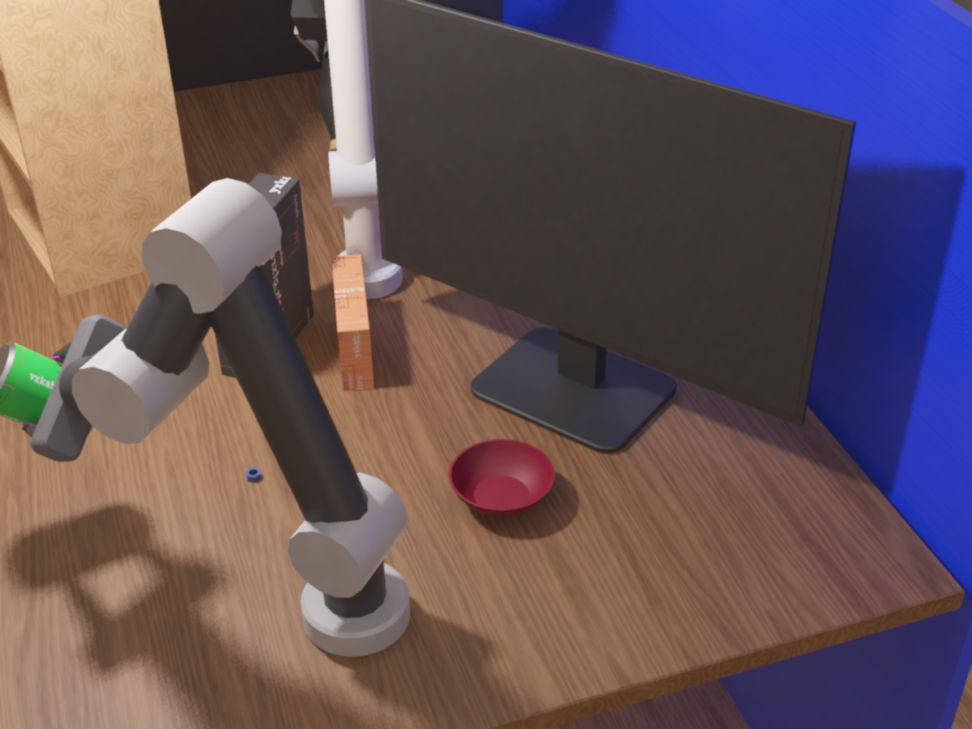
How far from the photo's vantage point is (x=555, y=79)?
1.448 meters

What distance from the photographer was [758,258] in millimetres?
1408

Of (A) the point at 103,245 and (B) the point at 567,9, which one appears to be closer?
(A) the point at 103,245

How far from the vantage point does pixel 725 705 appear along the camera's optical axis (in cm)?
210.7

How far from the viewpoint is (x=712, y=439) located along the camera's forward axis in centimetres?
160.7

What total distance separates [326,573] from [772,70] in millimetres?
795

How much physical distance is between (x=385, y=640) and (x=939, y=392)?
2.051 feet

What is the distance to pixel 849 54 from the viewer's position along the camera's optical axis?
4.682ft

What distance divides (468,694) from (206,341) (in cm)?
68.3

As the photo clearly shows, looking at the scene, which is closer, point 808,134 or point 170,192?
point 808,134

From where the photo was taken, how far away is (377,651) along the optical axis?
4.416ft

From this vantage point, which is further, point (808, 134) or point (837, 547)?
point (837, 547)

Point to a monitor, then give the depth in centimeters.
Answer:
(605, 217), 150.5 centimeters

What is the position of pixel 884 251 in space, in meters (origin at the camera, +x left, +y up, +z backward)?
(-0.427, 0.121, -1.441)

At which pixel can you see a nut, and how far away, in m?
(254, 472), 1.563 m

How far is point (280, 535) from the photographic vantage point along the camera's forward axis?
1.485m

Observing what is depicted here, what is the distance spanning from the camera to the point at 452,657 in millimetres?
1345

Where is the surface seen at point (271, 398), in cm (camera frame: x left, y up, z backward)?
(19.2, -3.1, -120.6)

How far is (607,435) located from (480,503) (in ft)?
0.613
